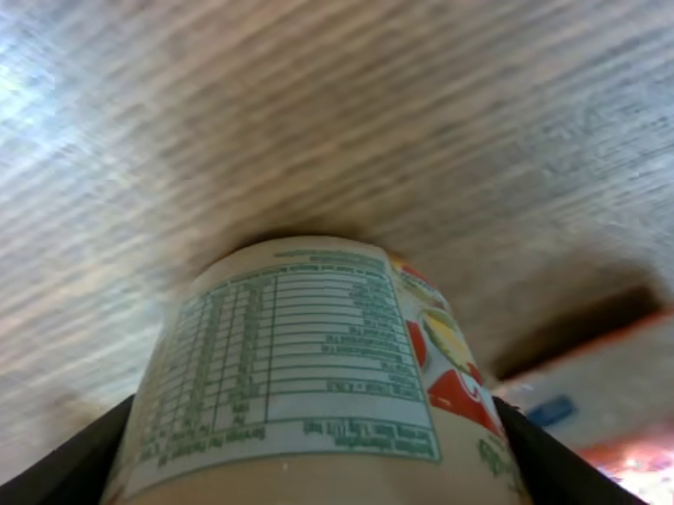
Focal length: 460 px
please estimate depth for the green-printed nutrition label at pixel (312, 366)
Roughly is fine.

Its depth is about 7cm.

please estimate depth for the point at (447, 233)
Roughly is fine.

Its depth is about 10cm.

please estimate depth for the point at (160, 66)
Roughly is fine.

Its depth is about 7cm.

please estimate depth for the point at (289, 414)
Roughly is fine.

Its depth is about 6cm.

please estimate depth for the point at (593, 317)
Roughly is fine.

Its depth is about 12cm.

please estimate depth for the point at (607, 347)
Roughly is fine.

Its depth is about 11cm.

